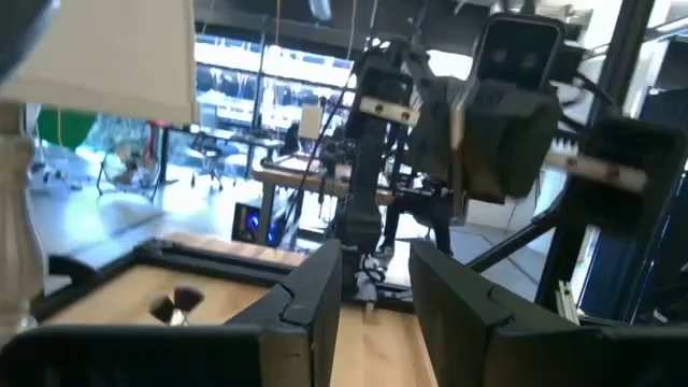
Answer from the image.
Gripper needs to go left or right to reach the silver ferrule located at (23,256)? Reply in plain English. left
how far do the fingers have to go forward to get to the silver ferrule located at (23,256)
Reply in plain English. Approx. 5.9 in.
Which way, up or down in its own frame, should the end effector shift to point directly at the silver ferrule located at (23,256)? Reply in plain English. Go down.
